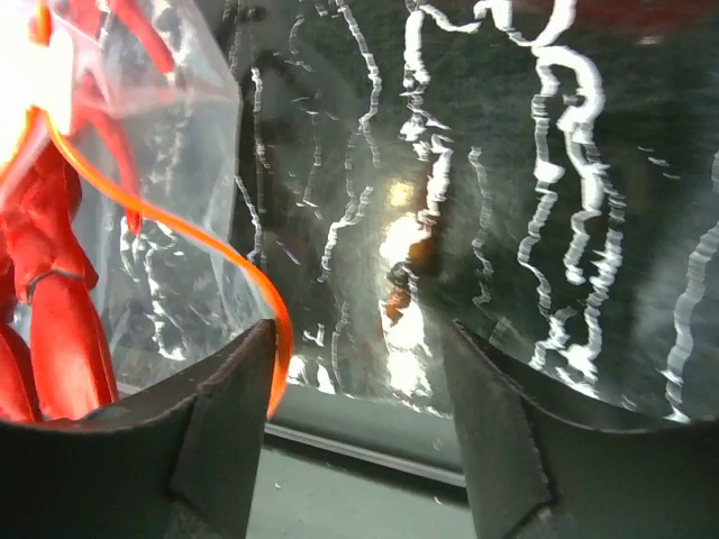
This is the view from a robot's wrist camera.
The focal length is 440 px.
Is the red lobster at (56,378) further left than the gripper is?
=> yes
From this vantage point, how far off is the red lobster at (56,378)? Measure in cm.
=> 16
